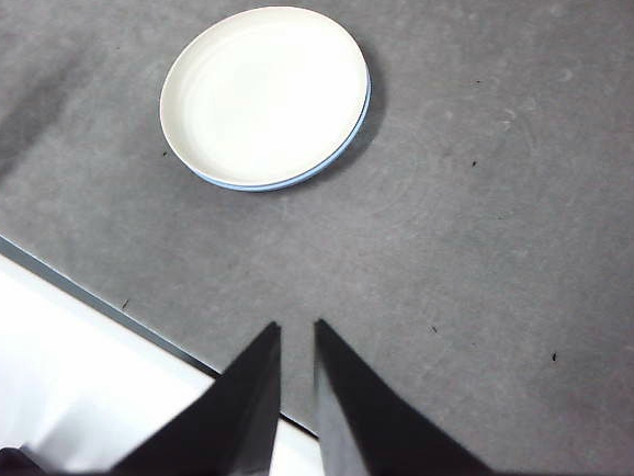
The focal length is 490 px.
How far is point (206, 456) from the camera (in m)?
0.069
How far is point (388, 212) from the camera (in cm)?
42.3
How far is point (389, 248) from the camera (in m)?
0.409
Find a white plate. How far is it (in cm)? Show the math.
Pixel: (265, 99)
Edges: (169, 141), (361, 56)
Span in the image = sqrt((361 - 169)^2 + (141 - 56)^2) = 210 px
True span ≈ 19.9 cm
Distance = focal length * true span / span in the image = 490 * 19.9 / 210 = 46.4 cm
